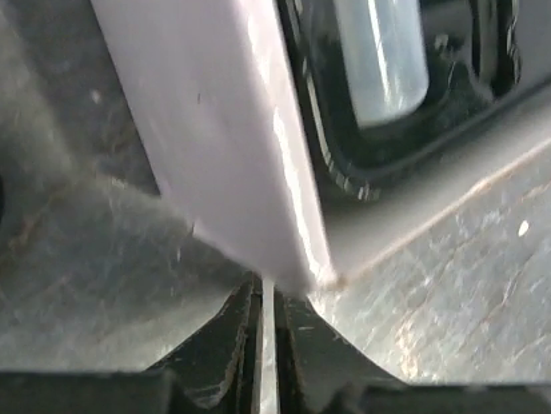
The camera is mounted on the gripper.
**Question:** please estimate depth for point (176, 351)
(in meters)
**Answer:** 0.092 meters

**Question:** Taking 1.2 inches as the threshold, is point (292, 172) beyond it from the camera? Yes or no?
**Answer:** yes

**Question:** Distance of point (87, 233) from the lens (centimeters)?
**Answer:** 12.2 centimeters

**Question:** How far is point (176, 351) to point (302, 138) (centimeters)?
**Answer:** 4.5 centimeters

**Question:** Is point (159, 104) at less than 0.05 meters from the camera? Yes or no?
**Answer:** no

